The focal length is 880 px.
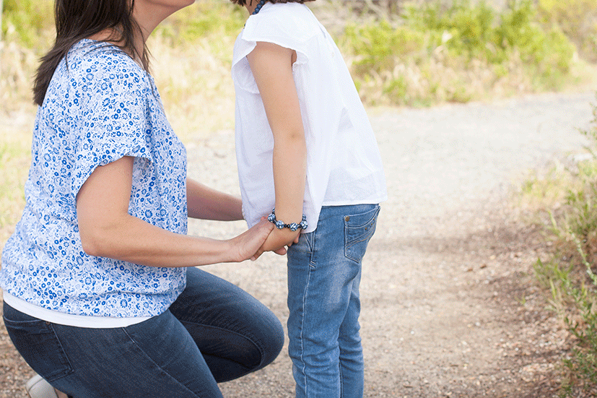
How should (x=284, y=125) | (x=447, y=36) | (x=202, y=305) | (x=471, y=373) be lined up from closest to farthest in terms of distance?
1. (x=284, y=125)
2. (x=202, y=305)
3. (x=471, y=373)
4. (x=447, y=36)

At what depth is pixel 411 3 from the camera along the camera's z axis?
922 centimetres

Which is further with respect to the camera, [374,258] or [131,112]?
[374,258]

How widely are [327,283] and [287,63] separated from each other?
525 mm

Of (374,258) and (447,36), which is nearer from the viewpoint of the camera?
(374,258)

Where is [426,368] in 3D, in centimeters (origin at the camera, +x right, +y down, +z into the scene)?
(45, 59, 310)

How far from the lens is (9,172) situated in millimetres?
4962

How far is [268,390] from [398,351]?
555 millimetres

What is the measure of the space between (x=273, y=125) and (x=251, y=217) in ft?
1.04

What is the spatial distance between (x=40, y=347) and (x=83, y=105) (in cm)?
60

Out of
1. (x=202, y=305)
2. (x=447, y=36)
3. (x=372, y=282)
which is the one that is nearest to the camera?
(x=202, y=305)

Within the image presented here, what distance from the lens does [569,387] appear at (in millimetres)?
2672

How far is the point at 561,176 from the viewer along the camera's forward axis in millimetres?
4957

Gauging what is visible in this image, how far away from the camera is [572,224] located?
155 inches

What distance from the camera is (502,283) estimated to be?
3.84 m

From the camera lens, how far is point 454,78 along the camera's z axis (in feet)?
26.8

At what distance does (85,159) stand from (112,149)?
7cm

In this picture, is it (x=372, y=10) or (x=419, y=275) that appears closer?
(x=419, y=275)

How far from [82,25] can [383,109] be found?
5.66m

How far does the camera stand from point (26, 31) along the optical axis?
7120 mm

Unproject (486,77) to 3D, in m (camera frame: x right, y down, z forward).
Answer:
(1.79, -1.16, 8.34)

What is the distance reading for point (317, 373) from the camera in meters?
2.14

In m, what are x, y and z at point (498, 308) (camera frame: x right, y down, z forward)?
(0.81, 0.44, 3.61)
